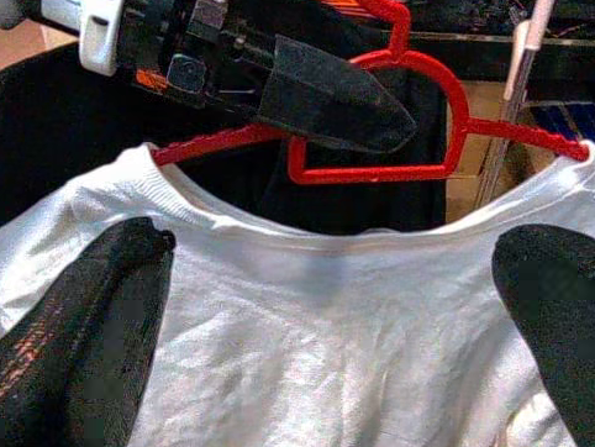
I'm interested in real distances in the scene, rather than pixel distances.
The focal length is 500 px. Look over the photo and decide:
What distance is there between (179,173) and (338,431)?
212 mm

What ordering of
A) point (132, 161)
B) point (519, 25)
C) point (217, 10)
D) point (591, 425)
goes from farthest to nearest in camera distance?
point (519, 25) > point (132, 161) > point (217, 10) > point (591, 425)

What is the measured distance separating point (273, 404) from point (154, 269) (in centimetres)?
25.2

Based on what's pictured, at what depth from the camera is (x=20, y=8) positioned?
145 mm

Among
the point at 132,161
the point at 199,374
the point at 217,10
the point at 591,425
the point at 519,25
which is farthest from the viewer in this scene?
the point at 519,25

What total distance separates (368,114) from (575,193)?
0.15 meters

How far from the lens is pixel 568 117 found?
98.0 cm

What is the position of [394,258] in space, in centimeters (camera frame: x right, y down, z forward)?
(5.2, 1.9, 27.1)

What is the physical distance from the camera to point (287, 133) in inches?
6.52

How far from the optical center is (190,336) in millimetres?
277

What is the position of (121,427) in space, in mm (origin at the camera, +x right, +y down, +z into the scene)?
(-27, 32, 79)

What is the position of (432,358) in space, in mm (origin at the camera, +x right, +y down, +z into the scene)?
(86, 86, 322)

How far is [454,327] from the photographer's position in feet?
1.01

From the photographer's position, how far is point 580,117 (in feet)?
3.23

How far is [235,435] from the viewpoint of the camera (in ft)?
1.05

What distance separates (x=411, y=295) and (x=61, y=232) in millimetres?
190

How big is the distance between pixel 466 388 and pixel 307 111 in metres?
0.27

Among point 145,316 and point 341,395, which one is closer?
point 145,316

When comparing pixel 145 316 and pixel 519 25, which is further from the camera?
pixel 519 25

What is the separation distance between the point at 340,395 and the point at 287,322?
0.07m

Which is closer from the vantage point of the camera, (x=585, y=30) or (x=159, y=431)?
(x=159, y=431)

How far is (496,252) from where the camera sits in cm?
10.7

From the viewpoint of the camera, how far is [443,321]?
306 mm
